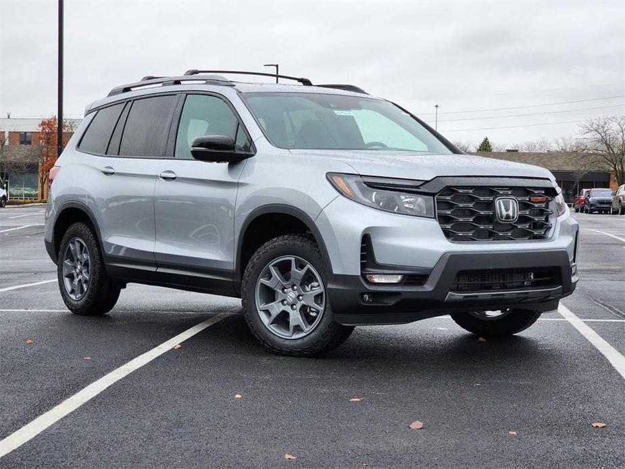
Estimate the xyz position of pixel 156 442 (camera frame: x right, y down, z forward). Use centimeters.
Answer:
(-73, 97, 426)

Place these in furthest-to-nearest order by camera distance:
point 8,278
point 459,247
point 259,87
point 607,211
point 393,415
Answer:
point 607,211 → point 8,278 → point 259,87 → point 459,247 → point 393,415

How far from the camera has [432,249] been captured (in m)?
5.64

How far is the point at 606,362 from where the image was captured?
6.23 m

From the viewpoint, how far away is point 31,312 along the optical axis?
8.66 meters

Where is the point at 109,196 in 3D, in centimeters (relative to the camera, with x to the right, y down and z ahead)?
(-176, -33, 791)

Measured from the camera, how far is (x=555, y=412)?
487cm

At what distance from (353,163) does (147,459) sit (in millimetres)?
2590

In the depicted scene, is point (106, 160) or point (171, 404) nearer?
point (171, 404)

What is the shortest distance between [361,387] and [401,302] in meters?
0.61

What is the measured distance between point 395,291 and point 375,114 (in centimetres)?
238

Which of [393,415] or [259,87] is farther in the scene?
[259,87]

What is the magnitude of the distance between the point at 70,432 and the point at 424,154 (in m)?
3.46

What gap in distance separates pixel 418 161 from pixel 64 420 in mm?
2792

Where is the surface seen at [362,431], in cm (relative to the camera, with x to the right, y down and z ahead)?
(24, 96, 448)

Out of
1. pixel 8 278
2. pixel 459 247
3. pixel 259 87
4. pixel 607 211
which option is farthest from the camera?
pixel 607 211

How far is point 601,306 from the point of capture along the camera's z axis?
9359mm

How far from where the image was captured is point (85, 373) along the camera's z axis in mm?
5828

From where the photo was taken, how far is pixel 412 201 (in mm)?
5738

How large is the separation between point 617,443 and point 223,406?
79.6 inches

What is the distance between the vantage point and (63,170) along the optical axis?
8.66 m

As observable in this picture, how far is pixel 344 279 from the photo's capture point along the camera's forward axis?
18.9 feet

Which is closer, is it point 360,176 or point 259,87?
point 360,176
